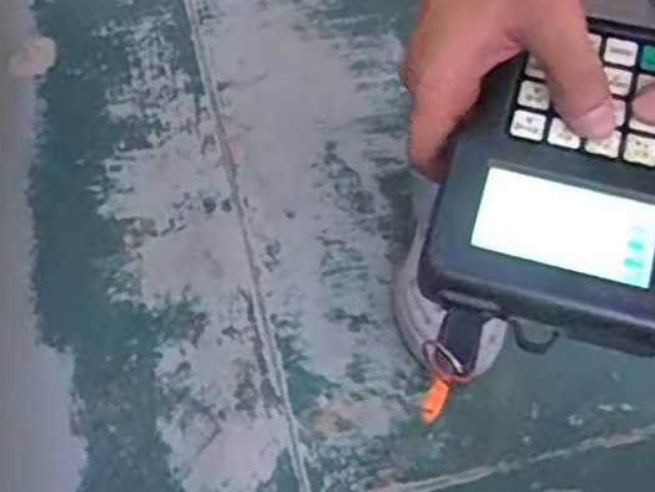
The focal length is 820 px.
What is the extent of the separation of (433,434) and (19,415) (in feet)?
1.407

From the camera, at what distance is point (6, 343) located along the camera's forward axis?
864 millimetres

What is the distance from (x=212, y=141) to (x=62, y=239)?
216 mm

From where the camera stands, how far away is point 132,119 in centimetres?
102.4

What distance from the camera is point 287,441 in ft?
2.768

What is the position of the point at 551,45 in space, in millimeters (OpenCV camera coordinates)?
(92, -83, 344)

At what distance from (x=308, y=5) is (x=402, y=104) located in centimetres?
20.2

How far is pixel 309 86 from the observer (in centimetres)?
105.2

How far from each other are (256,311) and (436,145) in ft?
1.851

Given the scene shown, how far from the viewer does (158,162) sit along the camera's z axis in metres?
0.995

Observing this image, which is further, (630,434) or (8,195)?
(8,195)

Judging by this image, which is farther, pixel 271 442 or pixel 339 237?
pixel 339 237

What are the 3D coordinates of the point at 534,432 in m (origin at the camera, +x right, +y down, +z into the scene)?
(0.215, 0.194, 0.858)

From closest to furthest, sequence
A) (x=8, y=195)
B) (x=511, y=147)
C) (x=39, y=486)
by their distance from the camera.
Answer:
1. (x=511, y=147)
2. (x=39, y=486)
3. (x=8, y=195)

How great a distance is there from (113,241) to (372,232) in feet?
0.987

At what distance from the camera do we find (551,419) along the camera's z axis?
866 millimetres

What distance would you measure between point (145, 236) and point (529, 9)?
2.239ft

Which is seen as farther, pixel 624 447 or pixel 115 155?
pixel 115 155

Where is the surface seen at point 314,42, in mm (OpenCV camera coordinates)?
(-17, -266, 1084)

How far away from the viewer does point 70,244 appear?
0.938 metres

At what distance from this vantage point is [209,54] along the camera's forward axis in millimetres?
1069

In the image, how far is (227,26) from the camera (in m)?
1.089

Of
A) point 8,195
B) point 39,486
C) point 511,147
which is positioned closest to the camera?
point 511,147
